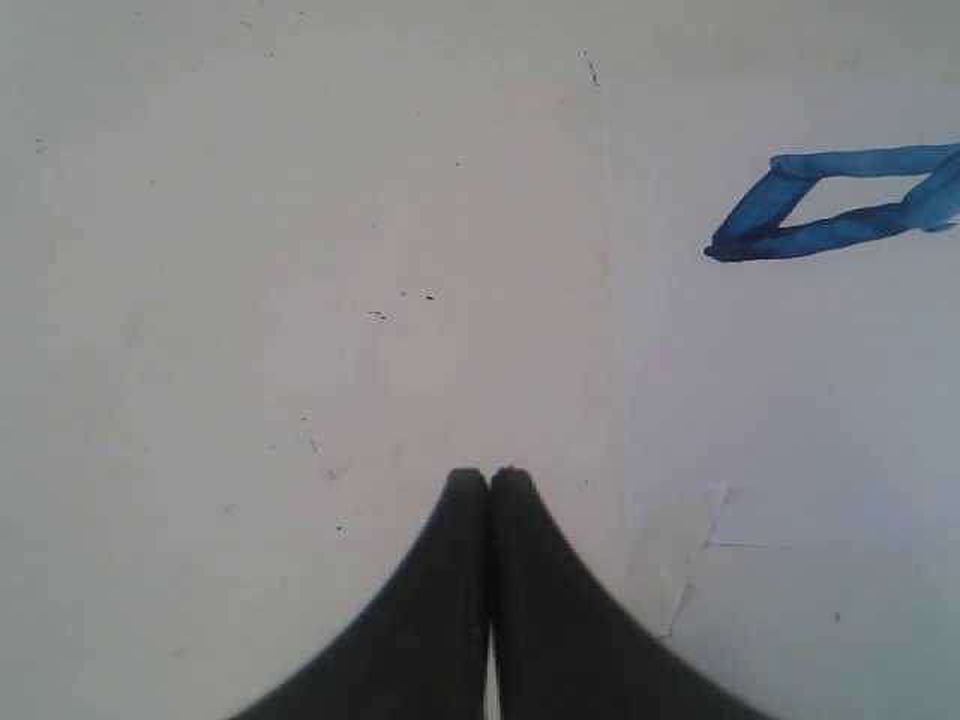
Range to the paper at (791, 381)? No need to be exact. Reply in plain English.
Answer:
The depth at the paper at (791, 381) is 28 cm.
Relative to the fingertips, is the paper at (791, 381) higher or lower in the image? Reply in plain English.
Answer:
In the image, the paper at (791, 381) appears higher than the fingertips.
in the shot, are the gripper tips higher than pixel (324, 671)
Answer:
Yes.
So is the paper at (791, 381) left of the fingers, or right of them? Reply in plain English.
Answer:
The lateral correction needed for the paper at (791, 381) is to the right.
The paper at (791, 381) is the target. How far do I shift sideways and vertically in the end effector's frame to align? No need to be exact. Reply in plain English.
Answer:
To center the paper at (791, 381) on the tool axis, the gripper moves 12 cm to the right and 5 cm down.
